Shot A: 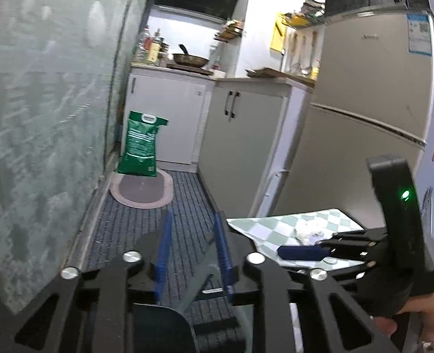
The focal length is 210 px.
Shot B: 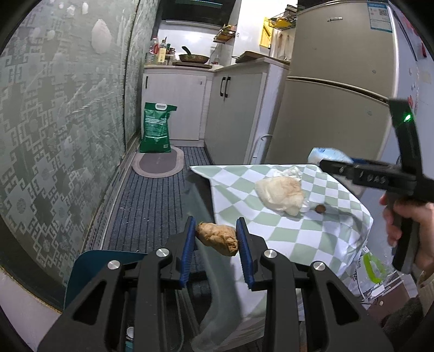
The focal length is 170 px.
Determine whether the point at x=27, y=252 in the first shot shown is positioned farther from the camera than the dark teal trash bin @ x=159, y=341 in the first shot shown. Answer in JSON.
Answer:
{"answer": false}
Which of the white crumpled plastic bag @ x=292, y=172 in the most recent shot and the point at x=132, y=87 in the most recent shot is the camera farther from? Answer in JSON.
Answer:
{"answer": "point at x=132, y=87 in the most recent shot"}
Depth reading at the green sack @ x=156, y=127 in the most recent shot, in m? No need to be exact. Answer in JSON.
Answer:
{"answer_m": 1.23}
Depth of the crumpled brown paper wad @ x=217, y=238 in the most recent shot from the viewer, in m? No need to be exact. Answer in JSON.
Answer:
{"answer_m": 0.10}
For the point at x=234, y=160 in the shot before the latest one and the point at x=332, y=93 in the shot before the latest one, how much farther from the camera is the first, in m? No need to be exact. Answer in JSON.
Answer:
{"answer_m": 0.46}
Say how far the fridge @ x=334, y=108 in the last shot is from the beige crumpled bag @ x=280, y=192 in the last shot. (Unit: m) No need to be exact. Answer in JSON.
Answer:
{"answer_m": 0.29}
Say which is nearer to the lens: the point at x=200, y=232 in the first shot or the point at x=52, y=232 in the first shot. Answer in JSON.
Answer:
{"answer": "point at x=52, y=232 in the first shot"}
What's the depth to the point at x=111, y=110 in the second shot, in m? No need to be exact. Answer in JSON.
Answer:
{"answer_m": 0.62}
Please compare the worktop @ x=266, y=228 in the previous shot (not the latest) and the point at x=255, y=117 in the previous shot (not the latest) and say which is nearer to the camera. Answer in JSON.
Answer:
{"answer": "worktop @ x=266, y=228 in the previous shot (not the latest)"}
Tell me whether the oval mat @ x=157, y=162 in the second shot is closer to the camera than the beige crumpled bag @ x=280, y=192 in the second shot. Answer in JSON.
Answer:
{"answer": false}
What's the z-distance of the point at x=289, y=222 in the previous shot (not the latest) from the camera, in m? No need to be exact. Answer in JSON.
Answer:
{"answer_m": 0.36}
